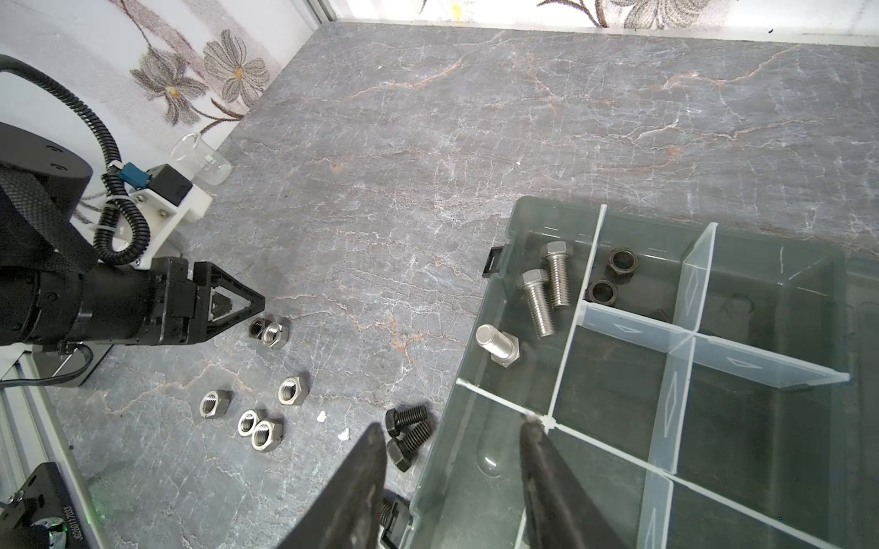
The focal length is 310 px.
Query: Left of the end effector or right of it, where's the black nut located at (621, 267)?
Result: right
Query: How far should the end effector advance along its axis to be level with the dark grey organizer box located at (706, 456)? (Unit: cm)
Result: 6.4
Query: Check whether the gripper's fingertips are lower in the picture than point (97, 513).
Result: no
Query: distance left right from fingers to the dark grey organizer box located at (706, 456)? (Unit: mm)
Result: right: 164
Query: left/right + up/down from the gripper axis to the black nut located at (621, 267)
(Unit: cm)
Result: right: 14.1, down: 2.6
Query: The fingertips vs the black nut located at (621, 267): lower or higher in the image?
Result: lower
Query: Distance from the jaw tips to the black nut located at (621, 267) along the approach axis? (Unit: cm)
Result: 16.5
